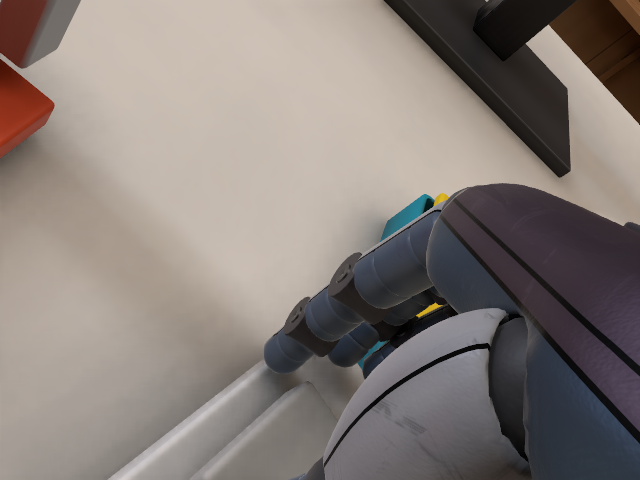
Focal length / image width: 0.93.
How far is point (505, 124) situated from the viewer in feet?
1.582

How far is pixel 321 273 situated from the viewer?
0.846 feet

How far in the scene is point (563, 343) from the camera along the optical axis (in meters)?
0.066

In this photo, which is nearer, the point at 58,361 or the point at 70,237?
the point at 58,361

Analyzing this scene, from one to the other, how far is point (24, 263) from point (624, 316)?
0.166m

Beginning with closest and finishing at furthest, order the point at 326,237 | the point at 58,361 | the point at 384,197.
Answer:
the point at 58,361 → the point at 326,237 → the point at 384,197

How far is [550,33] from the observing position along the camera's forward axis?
727 millimetres

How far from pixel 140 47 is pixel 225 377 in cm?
14.7

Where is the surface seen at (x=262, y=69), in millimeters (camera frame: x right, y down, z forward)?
(-29, -87, 306)

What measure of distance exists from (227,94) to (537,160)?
0.994 ft

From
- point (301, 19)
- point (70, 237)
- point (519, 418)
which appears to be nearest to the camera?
point (519, 418)

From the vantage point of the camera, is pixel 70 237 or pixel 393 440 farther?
pixel 70 237

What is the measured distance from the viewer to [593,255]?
0.074 meters

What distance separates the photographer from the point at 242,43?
30.6 centimetres

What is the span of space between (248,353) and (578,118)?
52.9 centimetres

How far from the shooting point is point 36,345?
0.169 meters

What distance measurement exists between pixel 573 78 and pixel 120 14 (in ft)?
1.899

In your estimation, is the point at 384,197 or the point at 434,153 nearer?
the point at 384,197

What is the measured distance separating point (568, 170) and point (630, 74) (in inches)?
91.87

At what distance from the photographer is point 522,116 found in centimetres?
48.0

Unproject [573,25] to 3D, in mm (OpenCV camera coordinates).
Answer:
(1020, -863, 2415)

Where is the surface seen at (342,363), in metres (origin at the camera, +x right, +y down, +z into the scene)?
(0.007, 0.037, 0.179)

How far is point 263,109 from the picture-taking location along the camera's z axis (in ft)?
0.951
